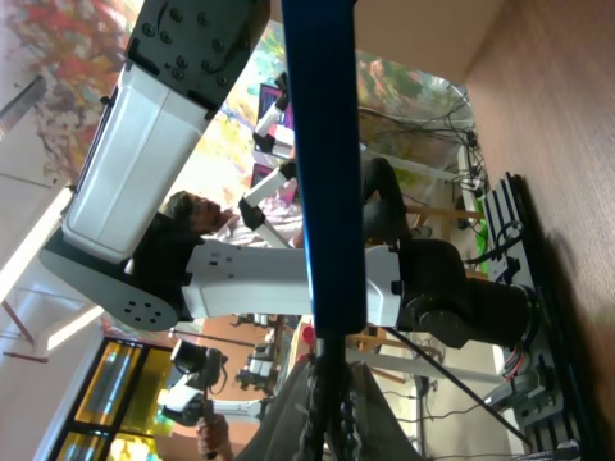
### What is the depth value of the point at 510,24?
Seen from the camera, the point at 510,24 lies at a depth of 64.4 cm.

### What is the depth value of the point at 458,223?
Seen from the camera, the point at 458,223 lies at a depth of 236.8 cm.

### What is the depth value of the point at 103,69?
Seen from the camera, the point at 103,69 lies at a depth of 275.8 cm.

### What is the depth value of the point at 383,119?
Seen from the camera, the point at 383,119 lies at a depth of 254.7 cm.

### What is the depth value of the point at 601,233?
Seen from the camera, the point at 601,233 lies at a depth of 36.6 cm.

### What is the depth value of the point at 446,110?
Seen from the camera, the point at 446,110 lies at a depth of 255.0 cm.

